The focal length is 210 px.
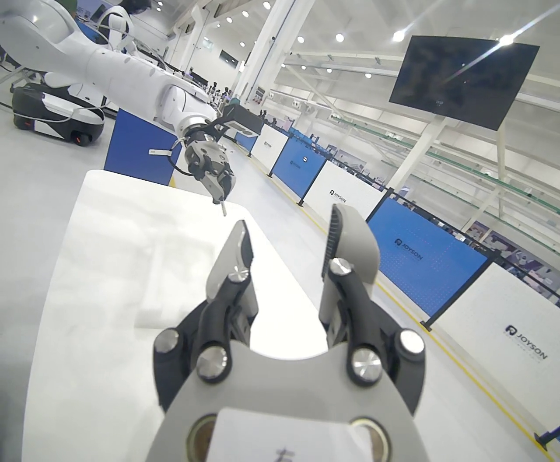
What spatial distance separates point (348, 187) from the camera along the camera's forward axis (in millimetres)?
3600

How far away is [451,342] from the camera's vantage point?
2260 mm

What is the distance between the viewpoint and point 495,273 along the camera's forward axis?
2.151 meters

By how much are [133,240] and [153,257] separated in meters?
0.075

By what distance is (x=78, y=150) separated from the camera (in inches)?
76.64

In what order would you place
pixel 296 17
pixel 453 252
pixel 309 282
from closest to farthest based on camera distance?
pixel 309 282 < pixel 453 252 < pixel 296 17

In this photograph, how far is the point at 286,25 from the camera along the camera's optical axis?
3715 mm

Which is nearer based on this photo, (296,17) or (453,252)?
(453,252)

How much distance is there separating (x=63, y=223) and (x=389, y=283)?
11.383ft

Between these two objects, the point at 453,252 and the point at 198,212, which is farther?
the point at 453,252

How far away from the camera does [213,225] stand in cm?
74.4

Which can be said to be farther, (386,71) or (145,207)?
(386,71)

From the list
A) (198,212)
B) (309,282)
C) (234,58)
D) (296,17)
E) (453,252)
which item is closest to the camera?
(198,212)

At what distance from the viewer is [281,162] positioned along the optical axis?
4.830m

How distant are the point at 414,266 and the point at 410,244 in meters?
0.295

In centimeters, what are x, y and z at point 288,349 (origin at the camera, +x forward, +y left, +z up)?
(46.6, -0.8, -29.8)

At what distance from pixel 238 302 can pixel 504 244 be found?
15.442 ft

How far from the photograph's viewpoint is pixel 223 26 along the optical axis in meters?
5.586

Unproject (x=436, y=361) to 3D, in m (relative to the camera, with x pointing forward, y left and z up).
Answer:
(1.939, -1.486, -1.404)

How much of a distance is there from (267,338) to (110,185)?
651 millimetres

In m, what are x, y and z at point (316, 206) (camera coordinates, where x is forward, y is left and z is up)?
(3.940, -0.598, 0.246)

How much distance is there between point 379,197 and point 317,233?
3.599 feet

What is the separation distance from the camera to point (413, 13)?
3.092m
